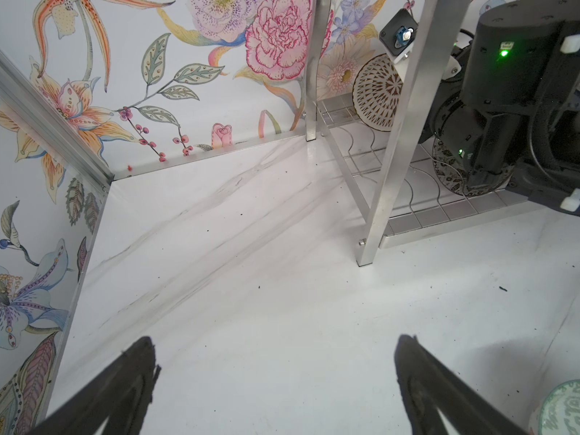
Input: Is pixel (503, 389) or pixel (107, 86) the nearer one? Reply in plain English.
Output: The nearer one is pixel (503, 389).
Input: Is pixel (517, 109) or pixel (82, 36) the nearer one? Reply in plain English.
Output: The nearer one is pixel (517, 109).
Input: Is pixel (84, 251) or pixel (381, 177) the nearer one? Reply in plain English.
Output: The nearer one is pixel (381, 177).
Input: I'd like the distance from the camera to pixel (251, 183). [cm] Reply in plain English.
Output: Roughly 45.4 centimeters from the viewpoint.
